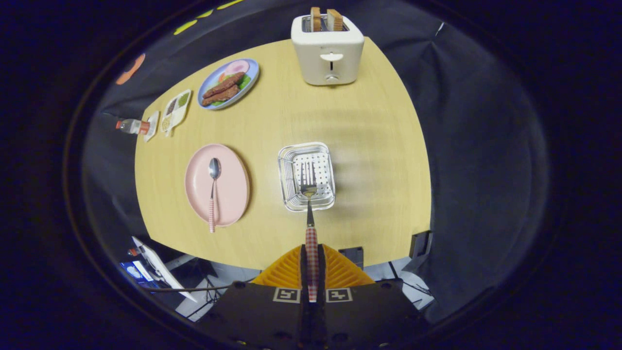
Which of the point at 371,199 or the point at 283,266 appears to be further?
the point at 371,199

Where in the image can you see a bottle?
[132, 126]

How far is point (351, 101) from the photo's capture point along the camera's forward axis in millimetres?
317

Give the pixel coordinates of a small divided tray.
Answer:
(176, 112)

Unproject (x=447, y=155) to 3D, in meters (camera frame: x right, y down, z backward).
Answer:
(0.592, -0.115, -0.502)

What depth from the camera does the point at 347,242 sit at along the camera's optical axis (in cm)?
31.0

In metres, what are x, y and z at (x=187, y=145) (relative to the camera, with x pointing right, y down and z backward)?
(-0.376, -0.108, -0.334)

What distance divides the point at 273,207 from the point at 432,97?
0.866 m

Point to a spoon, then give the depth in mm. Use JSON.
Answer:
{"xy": [213, 194], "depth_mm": 314}

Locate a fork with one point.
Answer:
(309, 214)

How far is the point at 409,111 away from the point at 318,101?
0.767ft

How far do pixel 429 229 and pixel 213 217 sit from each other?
0.533 metres

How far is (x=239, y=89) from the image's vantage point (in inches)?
12.02

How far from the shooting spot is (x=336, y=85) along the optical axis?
31.7 centimetres

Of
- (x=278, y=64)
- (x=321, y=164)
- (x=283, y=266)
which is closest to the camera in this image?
(x=283, y=266)

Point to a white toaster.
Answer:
(328, 53)

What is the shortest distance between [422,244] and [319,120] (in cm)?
42.2

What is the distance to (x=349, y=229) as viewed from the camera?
1.022 feet

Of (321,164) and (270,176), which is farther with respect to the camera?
(270,176)

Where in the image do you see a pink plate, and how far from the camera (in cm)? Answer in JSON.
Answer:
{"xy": [231, 187], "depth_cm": 32.4}

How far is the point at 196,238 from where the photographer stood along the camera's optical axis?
0.336 m

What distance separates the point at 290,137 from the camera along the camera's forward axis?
0.323 metres

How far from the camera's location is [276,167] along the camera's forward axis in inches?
12.78
